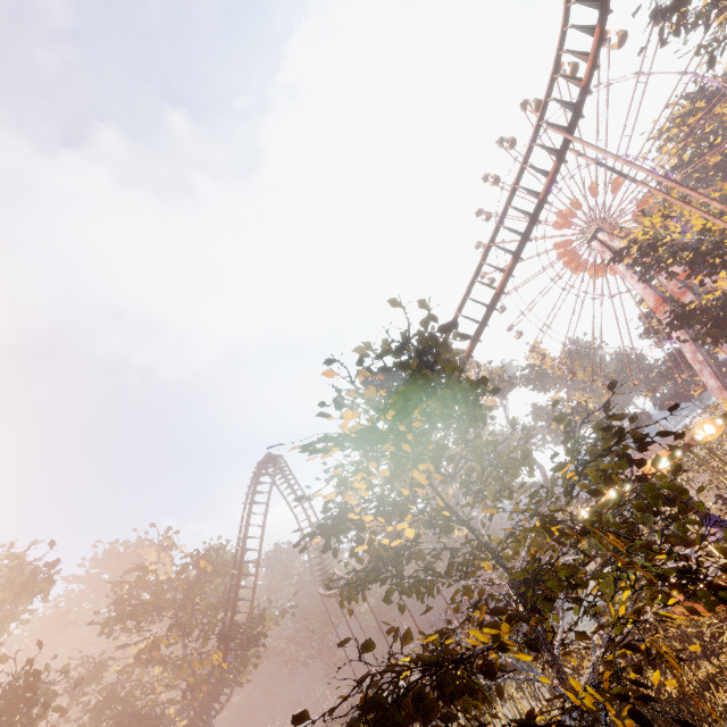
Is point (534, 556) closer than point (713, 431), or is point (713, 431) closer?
point (534, 556)

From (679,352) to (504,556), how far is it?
196 ft

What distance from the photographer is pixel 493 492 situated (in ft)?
23.5

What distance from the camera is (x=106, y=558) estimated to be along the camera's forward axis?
67.8 metres

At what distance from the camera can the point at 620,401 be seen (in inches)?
2955

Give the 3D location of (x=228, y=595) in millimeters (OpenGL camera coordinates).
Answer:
(-10693, -18453, -28875)

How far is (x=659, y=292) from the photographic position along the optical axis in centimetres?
4241

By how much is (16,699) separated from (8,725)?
0.73 metres

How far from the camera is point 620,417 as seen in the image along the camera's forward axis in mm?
5109

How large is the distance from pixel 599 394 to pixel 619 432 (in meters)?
89.1

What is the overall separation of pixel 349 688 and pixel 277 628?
25.4 metres

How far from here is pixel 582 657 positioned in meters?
17.1

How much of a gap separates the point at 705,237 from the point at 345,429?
38.1 metres

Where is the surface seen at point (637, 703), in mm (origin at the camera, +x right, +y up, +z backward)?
(2053, -2546, -2721)

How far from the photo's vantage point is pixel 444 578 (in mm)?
5945

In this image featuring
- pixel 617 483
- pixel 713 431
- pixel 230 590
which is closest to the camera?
pixel 617 483

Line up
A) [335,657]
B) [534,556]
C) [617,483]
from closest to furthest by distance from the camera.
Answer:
[617,483] < [534,556] < [335,657]

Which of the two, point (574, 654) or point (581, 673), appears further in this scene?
point (574, 654)

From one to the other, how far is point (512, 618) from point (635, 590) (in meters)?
1.87

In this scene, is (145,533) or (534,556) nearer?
(534,556)

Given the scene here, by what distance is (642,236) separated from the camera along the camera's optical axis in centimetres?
3356

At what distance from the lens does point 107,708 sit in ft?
82.3

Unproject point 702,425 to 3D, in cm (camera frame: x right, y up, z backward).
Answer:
(1232, -225, -1321)
